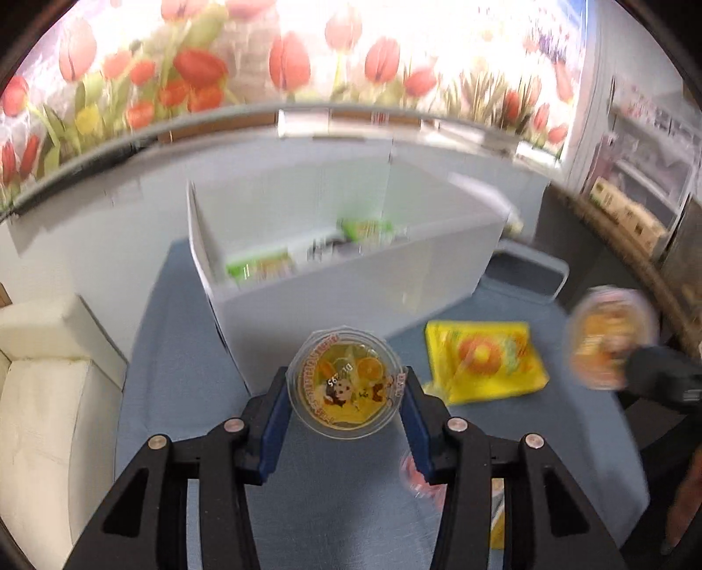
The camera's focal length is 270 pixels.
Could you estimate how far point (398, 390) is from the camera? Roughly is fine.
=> 11 cm.
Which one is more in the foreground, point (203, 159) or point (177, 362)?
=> Point (177, 362).
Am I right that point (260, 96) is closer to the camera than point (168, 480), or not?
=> No.
